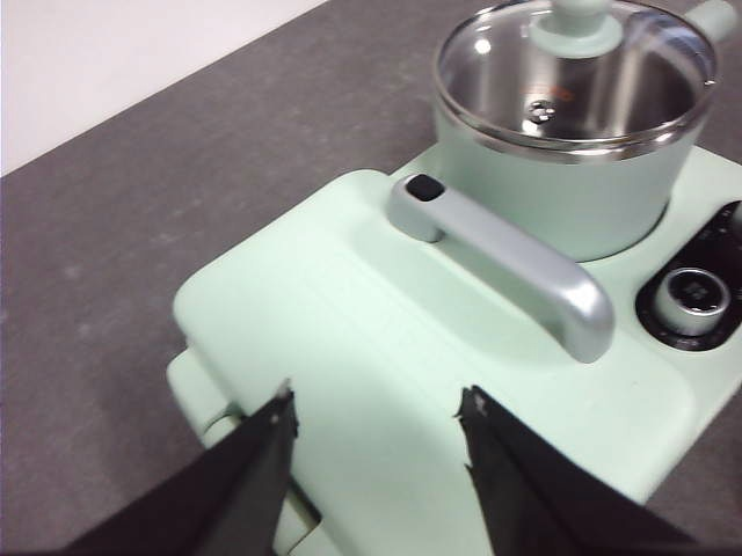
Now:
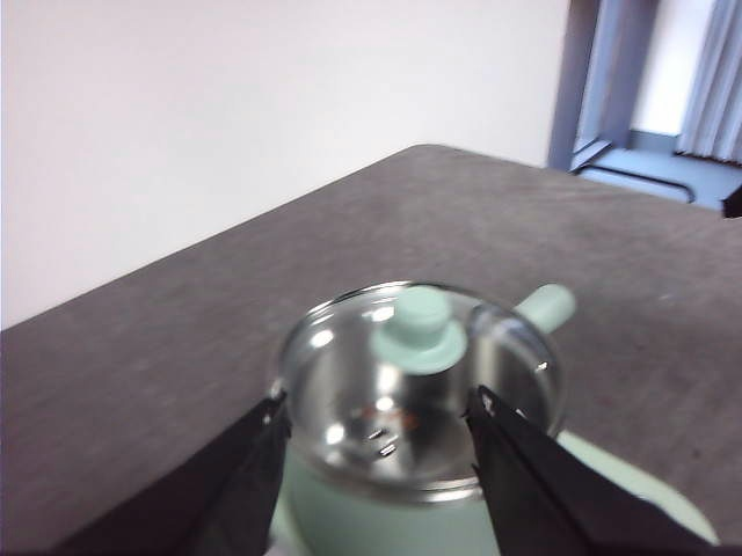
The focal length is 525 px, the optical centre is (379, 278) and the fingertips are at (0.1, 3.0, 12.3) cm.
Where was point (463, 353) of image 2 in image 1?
[618, 44]
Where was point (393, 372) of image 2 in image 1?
[547, 65]
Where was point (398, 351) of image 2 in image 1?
[554, 39]
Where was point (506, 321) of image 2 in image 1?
[666, 30]
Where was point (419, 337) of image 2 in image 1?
[576, 21]
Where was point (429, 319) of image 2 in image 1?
[587, 1]
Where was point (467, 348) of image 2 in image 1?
[622, 42]
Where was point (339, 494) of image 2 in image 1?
[503, 153]
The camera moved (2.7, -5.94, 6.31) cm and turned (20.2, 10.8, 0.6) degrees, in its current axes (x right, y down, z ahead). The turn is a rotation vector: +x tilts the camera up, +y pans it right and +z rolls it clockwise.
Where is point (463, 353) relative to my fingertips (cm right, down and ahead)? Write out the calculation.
In image 1: (618, 44)
Lens distortion: small
With the camera's turn undone = (618, 44) rotated by (-20.2, -10.8, -0.6) degrees = (491, 249)
Parallax in y = 249 - 353 = -104 px
Pixels from centre = 249 - 278 = -29 px
Depth = (focal length * move down - pixels from centre * move ahead) / parallax = (525 * (-5.94) - (-29) * 6.31) / (-104) = (-3118.5 - (-182.99)) / (-104) = -2935.51 / (-104) = 28.2 cm
Right of the camera = (x - centre x) * depth / focal length = (463 - 379) * 28.2 / 525 = 4.5 cm
Down from the camera = (y - centre y) * depth / focal length = (353 - 278) * 28.2 / 525 = 4.0 cm
From the fingertips = (right, down, depth) - fingertips = (4.5, 4.0, 28.2) - (0.1, 3.0, 12.3) = (4.4, 1.0, 15.9) cm
Would closing now pinch that exact spot? no
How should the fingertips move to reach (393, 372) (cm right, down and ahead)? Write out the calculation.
In image 1: (547, 65)
Lens distortion: small
With the camera's turn undone = (547, 65) rotated by (-20.2, -10.8, -0.6) degrees = (433, 264)
Parallax in y = 264 - 372 = -108 px
Pixels from centre = 264 - 278 = -14 px
Depth = (focal length * move down - pixels from centre * move ahead) / parallax = (525 * (-5.94) - (-14) * 6.31) / (-108) = (-3118.5 - (-88.34)) / (-108) = -3030.16 / (-108) = 28.1 cm
Right of the camera = (x - centre x) * depth / focal length = (393 - 379) * 28.1 / 525 = 0.7 cm
Down from the camera = (y - centre y) * depth / focal length = (372 - 278) * 28.1 / 525 = 5.0 cm
From the fingertips = (right, down, depth) - fingertips = (0.7, 5.0, 28.1) - (0.1, 3.0, 12.3) = (0.6, 2.0, 15.8) cm
Would closing now pinch that exact spot? no
